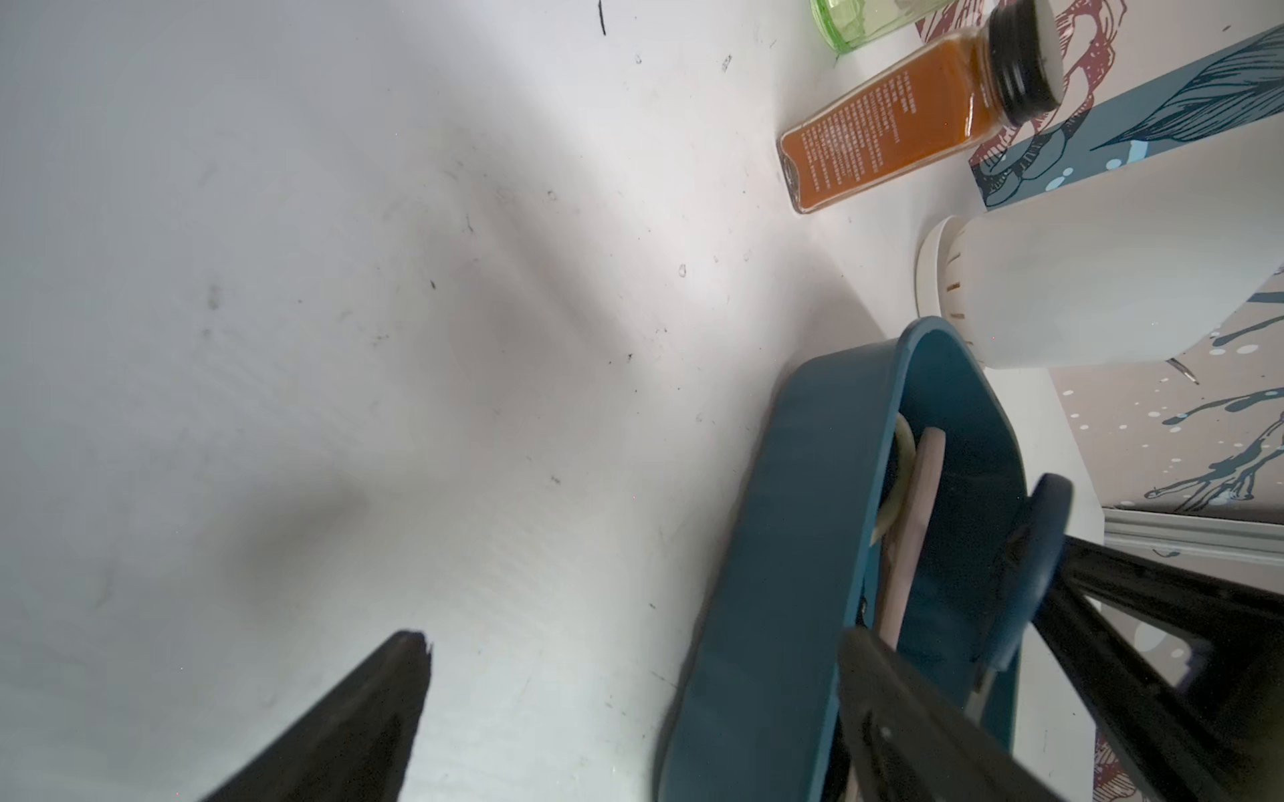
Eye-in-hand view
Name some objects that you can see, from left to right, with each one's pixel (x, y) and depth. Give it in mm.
- blue plastic container: [757, 714], 144 mm
- orange spice bottle: [957, 91], 183 mm

